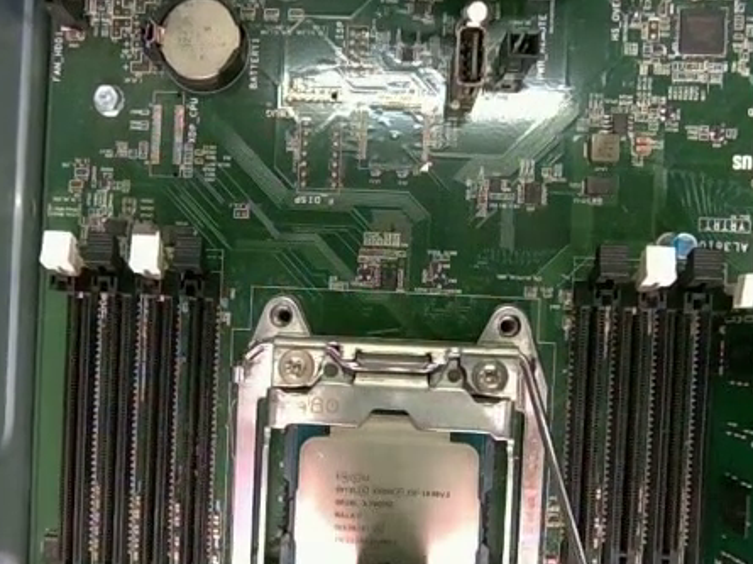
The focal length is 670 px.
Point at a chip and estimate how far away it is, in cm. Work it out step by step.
Location: (703, 27)
Edges: (703, 7), (703, 55)
Size in the image = 55 - 7 = 48 px
Physical size ≈ 1.2 cm
Distance from the camera = focal length × physical size / size in the image = 670 × 1.2 / 48 = 16.8 cm
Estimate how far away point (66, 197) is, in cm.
16.9
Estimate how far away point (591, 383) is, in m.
0.162
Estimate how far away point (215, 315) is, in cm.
16.6
